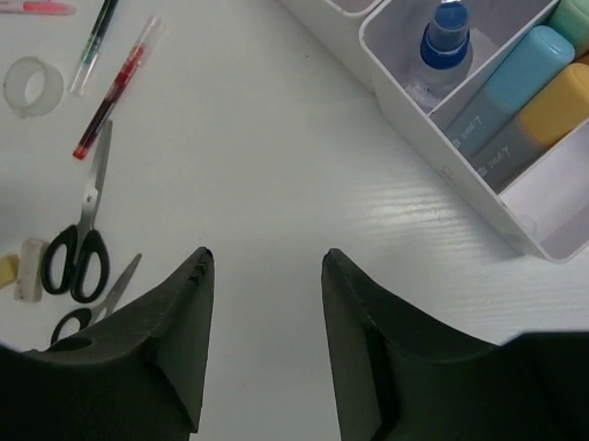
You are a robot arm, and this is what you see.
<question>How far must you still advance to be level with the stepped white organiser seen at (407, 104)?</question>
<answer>0.096 m</answer>
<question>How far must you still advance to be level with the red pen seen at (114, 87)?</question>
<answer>0.246 m</answer>
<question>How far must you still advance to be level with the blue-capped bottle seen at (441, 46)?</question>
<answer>0.110 m</answer>
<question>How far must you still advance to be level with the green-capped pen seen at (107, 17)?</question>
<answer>0.302 m</answer>
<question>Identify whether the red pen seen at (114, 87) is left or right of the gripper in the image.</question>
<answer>Left</answer>
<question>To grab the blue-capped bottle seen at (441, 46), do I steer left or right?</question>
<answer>Right</answer>
